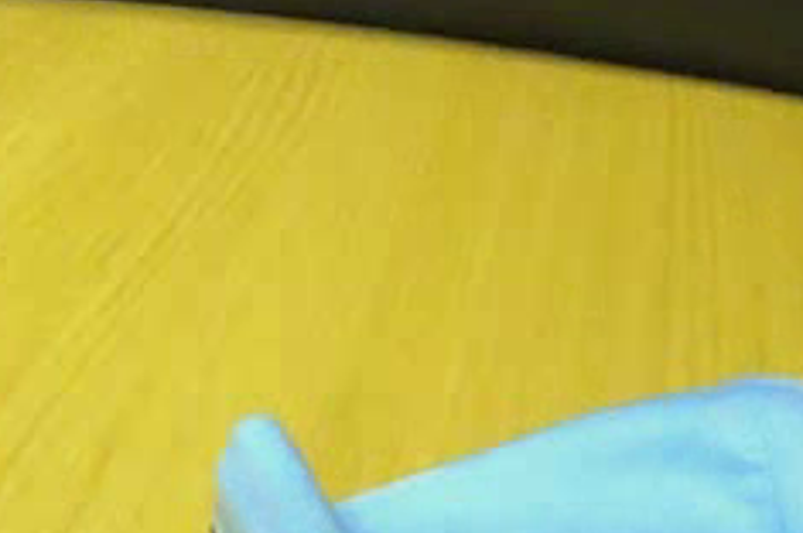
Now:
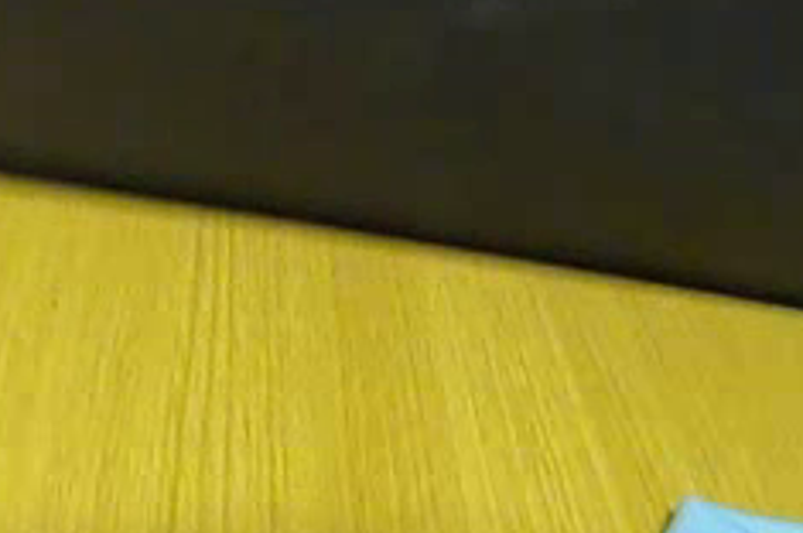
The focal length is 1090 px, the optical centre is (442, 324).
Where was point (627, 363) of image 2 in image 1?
out of view
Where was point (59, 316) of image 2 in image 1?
[561, 152]
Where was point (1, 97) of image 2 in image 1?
out of view
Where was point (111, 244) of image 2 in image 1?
[602, 105]
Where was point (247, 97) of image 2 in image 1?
out of view
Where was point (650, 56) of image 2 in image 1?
out of view
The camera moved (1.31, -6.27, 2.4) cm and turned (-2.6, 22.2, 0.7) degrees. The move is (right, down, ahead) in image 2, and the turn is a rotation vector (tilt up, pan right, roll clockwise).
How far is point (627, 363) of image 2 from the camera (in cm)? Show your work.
In image 1: out of view, so can't triangulate
Depth by eye ~ 30.4 cm
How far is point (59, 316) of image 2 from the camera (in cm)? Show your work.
In image 1: (561, 152)
Lens distortion: too large to triangulate
Depth by eye ~ 25.3 cm
